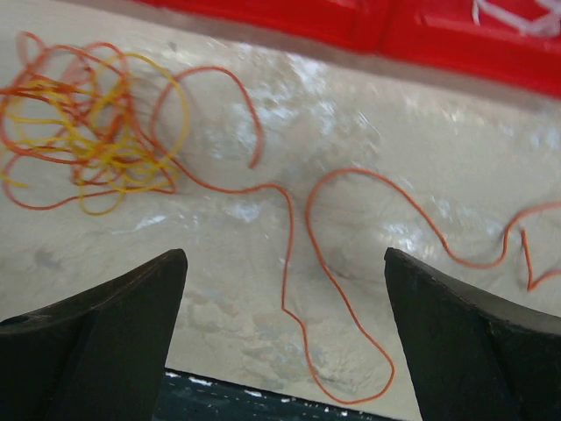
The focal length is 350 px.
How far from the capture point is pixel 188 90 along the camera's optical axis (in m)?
0.226

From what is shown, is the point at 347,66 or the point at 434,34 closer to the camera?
the point at 434,34

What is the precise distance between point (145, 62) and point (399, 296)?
210 millimetres

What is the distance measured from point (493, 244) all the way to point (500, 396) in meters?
0.190

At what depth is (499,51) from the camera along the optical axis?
16.8cm

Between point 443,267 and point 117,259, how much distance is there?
23.6cm

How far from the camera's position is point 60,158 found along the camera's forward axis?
24.2cm

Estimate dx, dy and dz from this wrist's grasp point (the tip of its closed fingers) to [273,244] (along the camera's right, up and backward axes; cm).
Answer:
(-0.8, -0.2, -9.5)

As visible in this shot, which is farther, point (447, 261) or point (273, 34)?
point (447, 261)

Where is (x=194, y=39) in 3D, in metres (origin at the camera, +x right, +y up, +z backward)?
(-0.060, 0.113, -0.219)

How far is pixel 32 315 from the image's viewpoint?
3.09 inches

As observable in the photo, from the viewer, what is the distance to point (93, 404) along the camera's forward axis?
0.079 metres

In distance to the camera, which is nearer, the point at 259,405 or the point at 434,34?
the point at 434,34

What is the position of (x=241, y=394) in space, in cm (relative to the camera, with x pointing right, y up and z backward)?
(-3.6, -14.1, -27.1)

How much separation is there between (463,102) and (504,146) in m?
0.040

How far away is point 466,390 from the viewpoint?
82mm

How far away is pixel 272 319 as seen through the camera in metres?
0.258

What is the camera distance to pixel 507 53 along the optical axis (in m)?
0.169

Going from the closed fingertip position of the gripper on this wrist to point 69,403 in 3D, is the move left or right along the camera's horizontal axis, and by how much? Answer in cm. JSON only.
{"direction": "left", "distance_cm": 4.4}

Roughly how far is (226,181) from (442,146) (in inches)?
5.67

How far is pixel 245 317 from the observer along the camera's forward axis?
0.260 meters

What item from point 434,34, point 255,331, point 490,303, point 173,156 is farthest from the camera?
point 255,331

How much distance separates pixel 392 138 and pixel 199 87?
0.426ft

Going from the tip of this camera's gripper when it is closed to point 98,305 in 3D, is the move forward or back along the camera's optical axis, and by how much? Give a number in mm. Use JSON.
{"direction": "back", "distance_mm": 65}

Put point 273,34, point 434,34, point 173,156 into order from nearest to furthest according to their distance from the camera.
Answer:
point 434,34 < point 273,34 < point 173,156

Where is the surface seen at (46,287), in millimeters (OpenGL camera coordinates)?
(-189, -56, -267)

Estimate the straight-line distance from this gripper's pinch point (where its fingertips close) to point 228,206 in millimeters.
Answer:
103
